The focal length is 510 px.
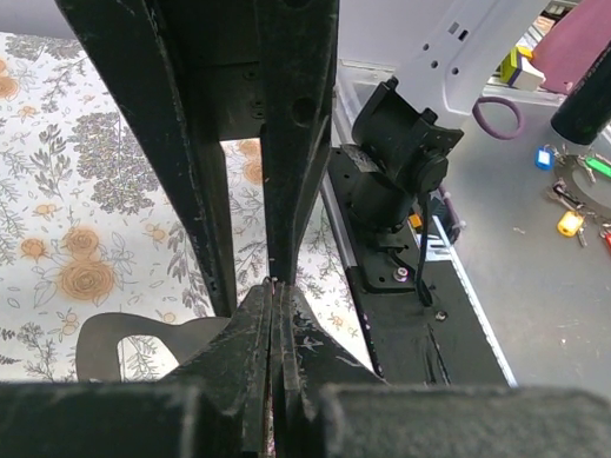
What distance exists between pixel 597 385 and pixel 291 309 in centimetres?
47.6

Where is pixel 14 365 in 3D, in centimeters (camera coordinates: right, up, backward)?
(-21.1, -9.9, -35.6)

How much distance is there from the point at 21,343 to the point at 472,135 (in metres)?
0.607

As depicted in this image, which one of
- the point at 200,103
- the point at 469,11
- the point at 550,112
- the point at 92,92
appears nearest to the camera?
the point at 200,103

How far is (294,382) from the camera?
0.254ft

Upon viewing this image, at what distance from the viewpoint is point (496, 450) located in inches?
1.21

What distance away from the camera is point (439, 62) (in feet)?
1.347

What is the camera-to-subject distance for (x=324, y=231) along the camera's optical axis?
0.525m

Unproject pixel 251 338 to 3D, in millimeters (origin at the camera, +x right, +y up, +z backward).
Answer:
(-11, -21, -98)

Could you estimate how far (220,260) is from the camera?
169 mm

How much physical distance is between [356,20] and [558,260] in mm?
420

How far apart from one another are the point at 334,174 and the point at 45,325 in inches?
12.85

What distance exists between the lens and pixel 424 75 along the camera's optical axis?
41.9cm

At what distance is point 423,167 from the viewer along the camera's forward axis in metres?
0.432

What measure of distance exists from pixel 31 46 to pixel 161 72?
58.1 cm

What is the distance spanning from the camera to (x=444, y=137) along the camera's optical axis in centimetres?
43.4

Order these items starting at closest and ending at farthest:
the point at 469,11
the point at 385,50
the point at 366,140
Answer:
the point at 469,11
the point at 366,140
the point at 385,50

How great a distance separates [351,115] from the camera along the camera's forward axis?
67.4cm

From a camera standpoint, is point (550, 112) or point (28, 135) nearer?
point (28, 135)

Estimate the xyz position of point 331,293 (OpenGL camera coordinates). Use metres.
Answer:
(0.024, -0.060, -0.474)

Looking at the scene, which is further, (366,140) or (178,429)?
(366,140)

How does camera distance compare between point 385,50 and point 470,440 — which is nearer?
point 470,440

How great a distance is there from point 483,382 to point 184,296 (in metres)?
0.272
